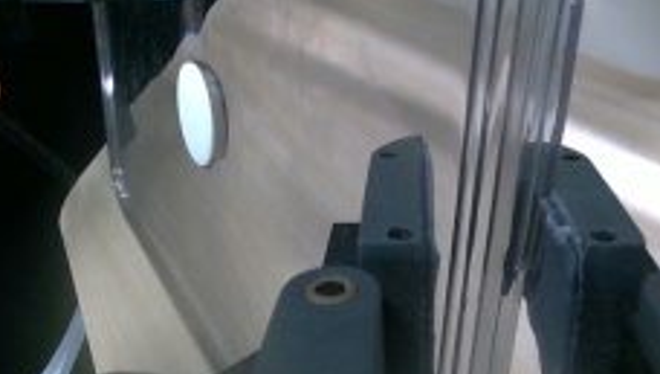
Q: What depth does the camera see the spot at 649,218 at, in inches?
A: 6.3 in
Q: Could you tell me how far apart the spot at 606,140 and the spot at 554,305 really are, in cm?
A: 11.5 cm
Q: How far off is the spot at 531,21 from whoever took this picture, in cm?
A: 7.5 cm
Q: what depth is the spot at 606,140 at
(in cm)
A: 17.7 cm
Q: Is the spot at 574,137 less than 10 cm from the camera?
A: no
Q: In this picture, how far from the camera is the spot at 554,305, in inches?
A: 3.1 in
